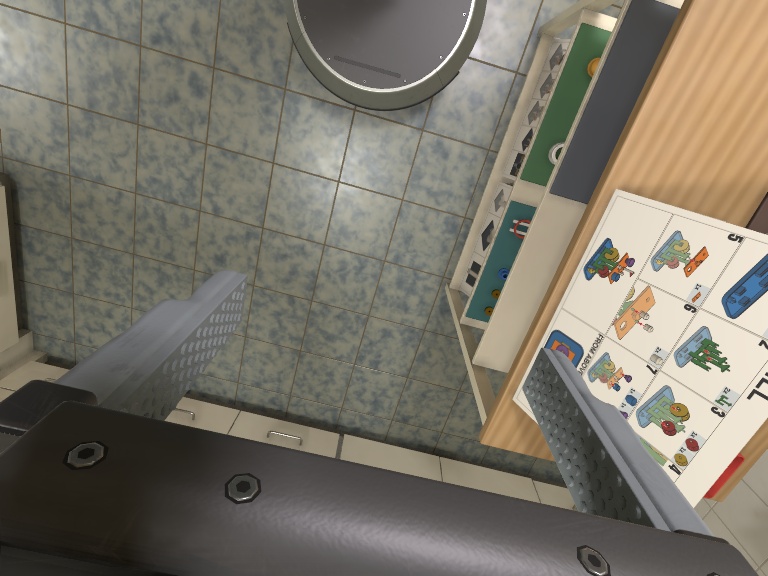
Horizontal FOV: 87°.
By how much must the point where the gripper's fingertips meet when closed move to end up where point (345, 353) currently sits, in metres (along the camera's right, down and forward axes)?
(-0.171, 0.269, 1.605)

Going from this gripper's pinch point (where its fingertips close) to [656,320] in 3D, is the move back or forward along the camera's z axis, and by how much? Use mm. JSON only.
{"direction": "forward", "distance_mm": 421}

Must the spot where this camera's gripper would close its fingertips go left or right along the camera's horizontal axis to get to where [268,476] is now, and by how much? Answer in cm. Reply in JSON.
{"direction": "left", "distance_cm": 1.9}

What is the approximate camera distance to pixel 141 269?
163.7 centimetres

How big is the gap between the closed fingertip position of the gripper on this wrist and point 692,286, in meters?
0.56

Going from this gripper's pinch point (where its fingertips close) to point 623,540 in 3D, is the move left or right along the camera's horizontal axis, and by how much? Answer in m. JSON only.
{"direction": "right", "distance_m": 0.034}

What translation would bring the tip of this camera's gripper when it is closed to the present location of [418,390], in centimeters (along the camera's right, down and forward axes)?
(15.3, 44.6, 166.7)

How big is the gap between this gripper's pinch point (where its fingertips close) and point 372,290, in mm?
1487

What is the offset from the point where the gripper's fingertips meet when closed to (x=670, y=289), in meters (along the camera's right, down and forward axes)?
(0.395, -0.015, 0.407)

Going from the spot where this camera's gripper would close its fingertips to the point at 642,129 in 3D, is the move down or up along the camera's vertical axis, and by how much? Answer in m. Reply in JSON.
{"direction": "up", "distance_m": 0.253}

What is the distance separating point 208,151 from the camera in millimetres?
1450

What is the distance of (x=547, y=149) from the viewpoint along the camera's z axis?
1072mm

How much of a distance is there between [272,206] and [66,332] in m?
1.12

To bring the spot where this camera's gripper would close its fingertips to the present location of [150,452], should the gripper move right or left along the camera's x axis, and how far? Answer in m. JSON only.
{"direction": "left", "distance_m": 0.035}

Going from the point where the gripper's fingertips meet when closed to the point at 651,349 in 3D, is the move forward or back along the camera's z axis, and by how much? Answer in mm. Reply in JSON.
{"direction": "forward", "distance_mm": 426}

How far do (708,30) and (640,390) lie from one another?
1.664 feet

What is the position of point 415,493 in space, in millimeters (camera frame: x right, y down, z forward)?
(5, 31, 60)

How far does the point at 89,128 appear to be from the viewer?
1434 millimetres

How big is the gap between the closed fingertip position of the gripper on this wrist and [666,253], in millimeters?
574

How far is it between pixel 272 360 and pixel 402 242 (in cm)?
78.7
